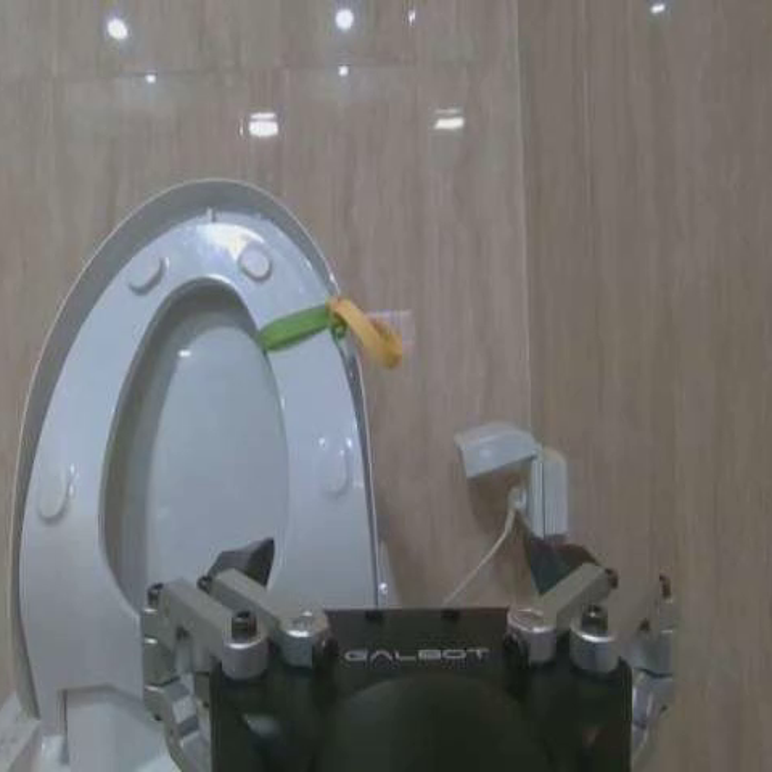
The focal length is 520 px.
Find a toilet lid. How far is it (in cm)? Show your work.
Pixel: (177, 443)
Edges: (18, 465), (365, 434)
Size in the image = √((365 − 18)² + (465 − 434)²) = 348 px
Actual size ≈ 37.8 cm
Distance = focal length × actual size / size in the image = 520 × 37.8 / 348 = 56.5 cm
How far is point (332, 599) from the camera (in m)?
0.54
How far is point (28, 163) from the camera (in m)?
0.87
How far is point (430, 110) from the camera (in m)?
0.91
